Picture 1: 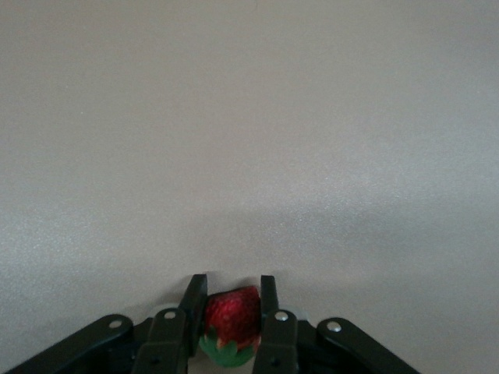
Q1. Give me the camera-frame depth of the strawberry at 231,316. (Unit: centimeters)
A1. 13.3 centimetres

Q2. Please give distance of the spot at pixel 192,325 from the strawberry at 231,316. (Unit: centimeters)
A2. 1.7 centimetres

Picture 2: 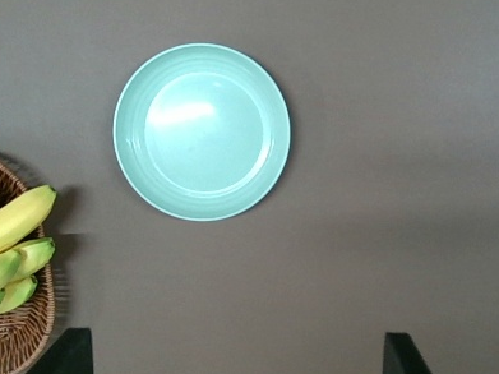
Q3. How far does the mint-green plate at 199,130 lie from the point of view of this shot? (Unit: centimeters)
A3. 57.3 centimetres

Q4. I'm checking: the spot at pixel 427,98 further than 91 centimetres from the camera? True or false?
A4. False

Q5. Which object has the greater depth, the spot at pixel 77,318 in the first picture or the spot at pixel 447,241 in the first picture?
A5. The spot at pixel 447,241 in the first picture

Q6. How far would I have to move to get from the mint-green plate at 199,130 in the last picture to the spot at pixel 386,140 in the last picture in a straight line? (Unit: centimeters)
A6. 21.7 centimetres

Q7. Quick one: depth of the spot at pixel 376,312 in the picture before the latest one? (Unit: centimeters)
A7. 17.5 centimetres

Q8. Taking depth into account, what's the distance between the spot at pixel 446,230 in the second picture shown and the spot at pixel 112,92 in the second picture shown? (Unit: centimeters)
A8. 42.4 centimetres

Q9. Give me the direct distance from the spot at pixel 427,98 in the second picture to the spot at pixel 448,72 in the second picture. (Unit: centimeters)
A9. 3.8 centimetres

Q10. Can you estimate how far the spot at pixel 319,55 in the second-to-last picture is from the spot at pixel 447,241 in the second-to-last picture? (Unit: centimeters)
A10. 14.7 centimetres

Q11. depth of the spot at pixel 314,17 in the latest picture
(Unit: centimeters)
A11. 55.7 centimetres

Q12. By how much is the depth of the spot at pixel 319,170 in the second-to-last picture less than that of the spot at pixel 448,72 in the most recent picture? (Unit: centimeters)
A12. 37.3 centimetres

